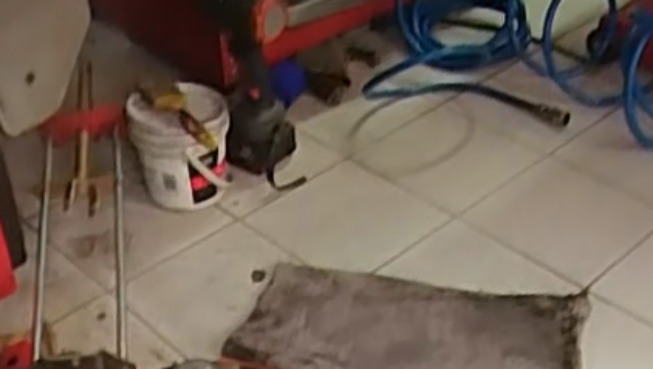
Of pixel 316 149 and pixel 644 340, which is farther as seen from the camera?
pixel 316 149

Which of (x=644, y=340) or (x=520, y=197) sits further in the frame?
(x=520, y=197)

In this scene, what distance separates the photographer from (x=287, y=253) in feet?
3.923

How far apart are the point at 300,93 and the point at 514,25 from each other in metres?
0.371

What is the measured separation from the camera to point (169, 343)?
1.074 meters

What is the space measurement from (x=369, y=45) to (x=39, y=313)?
2.757ft

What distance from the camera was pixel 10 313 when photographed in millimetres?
1085

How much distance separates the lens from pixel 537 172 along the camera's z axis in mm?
1329

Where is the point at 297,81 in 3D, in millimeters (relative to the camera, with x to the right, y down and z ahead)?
(-46, -164, 1555)

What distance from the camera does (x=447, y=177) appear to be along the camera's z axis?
1.338 m

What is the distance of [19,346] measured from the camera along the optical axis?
3.453ft

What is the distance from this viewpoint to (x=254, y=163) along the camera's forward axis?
131.6 centimetres

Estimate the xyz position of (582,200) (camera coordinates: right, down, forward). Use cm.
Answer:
(33.9, 2.2, 127.8)

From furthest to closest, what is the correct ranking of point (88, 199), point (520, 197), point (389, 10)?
point (389, 10) > point (520, 197) > point (88, 199)

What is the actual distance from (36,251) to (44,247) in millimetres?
12

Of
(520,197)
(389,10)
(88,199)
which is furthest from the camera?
(389,10)

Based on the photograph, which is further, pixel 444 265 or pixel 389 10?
pixel 389 10

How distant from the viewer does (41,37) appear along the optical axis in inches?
42.22

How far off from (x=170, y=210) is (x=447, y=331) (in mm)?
401

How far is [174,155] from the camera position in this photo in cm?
119.9

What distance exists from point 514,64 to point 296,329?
0.716 metres

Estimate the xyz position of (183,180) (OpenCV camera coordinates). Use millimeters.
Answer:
(-180, -5, 1226)

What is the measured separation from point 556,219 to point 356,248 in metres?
0.262
